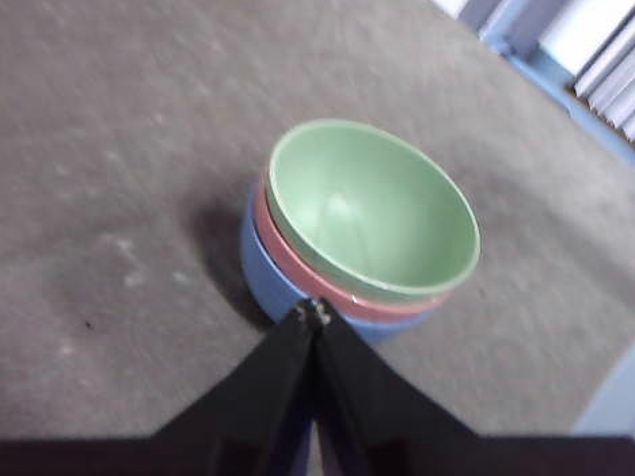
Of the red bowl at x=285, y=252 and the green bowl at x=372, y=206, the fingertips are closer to the red bowl.
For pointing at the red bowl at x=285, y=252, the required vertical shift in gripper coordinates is down.
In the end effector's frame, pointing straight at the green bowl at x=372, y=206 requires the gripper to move down.
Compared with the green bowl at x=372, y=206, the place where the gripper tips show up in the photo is lower.
